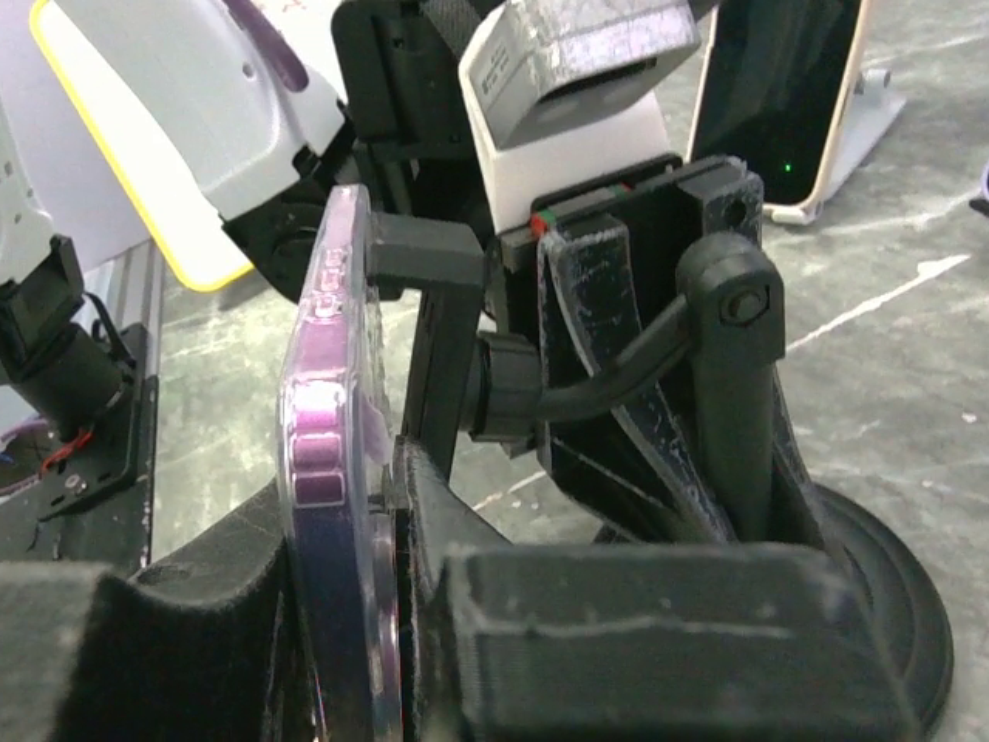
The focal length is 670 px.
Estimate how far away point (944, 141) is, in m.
0.335
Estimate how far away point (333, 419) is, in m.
0.083
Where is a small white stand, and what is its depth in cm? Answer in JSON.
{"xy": [875, 104], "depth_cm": 37.3}
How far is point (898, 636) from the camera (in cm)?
19.4
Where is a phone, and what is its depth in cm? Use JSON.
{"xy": [784, 53], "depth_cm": 33.2}
